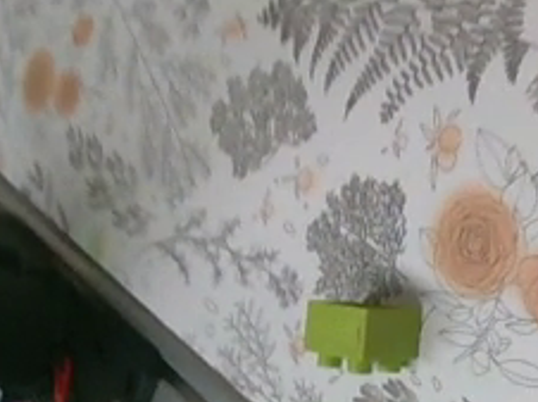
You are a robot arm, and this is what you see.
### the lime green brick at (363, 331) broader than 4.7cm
No.

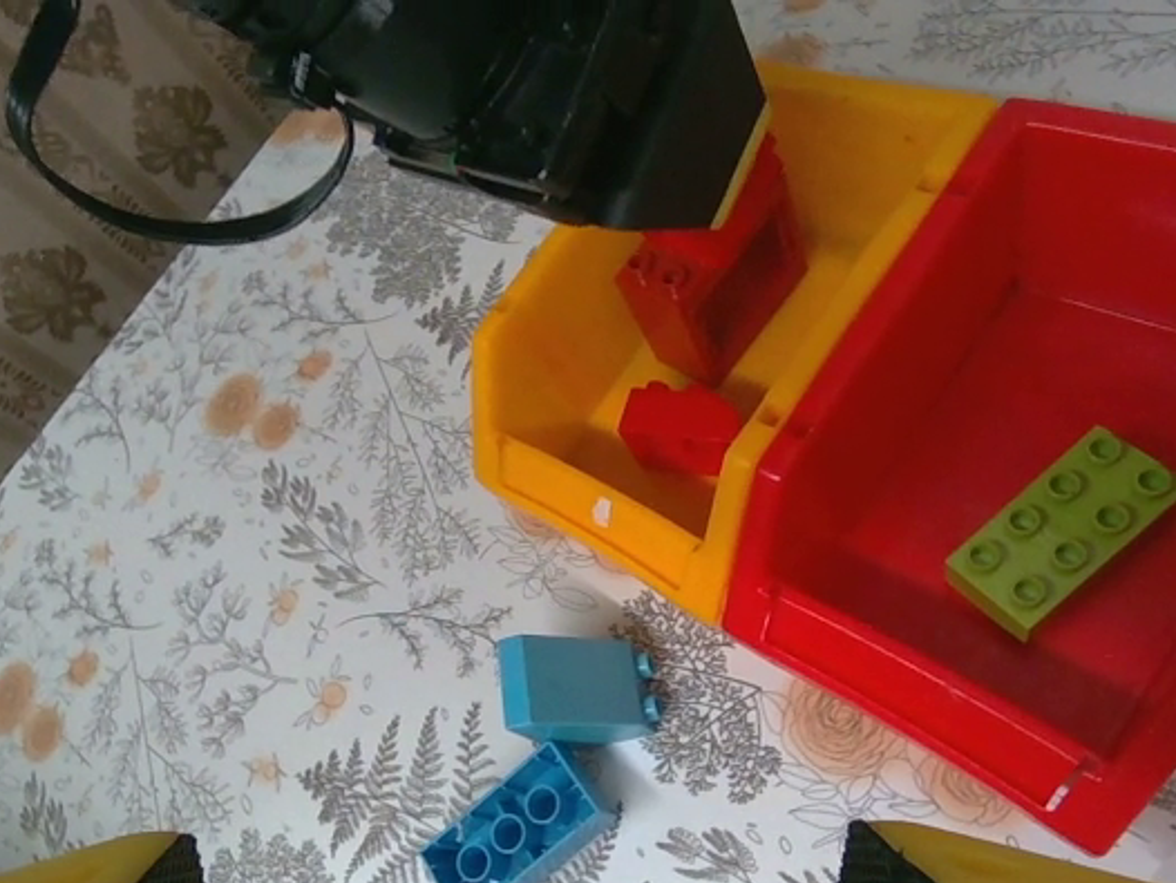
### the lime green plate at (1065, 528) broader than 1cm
Yes.

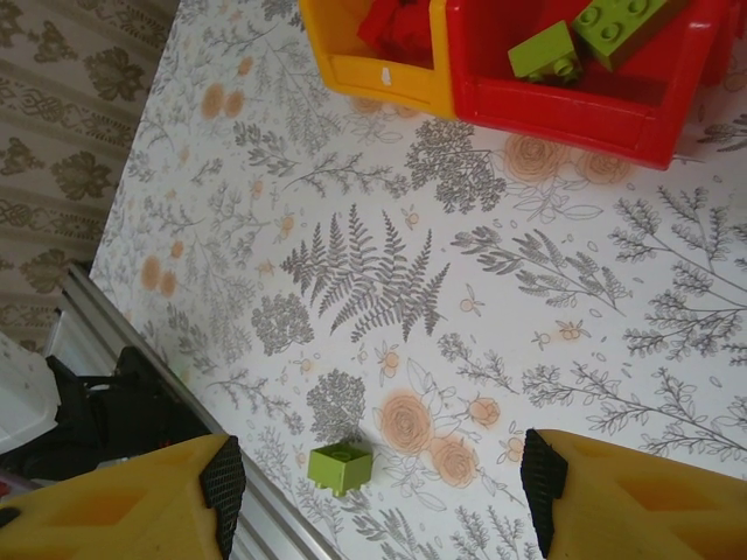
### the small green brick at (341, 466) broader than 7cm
No.

